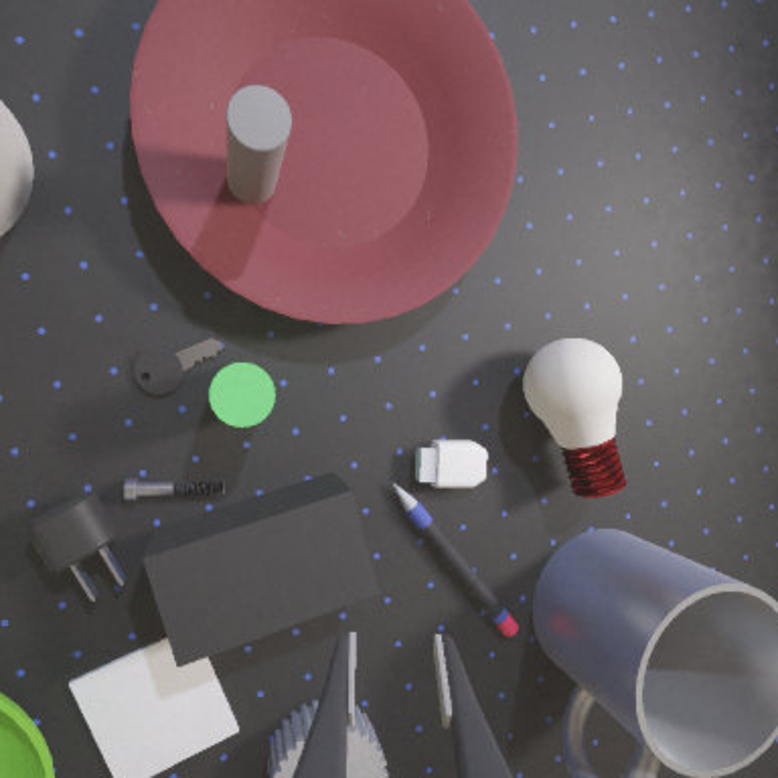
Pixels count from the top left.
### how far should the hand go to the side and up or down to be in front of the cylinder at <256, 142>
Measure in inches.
I'd say 1.7 inches left and 3.4 inches up.

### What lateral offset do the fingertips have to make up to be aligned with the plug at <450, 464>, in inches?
Just about 1.4 inches right.

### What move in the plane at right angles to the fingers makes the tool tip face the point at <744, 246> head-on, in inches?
Needs 8.2 inches right and 0.8 inches up to point at the point at <744, 246>.

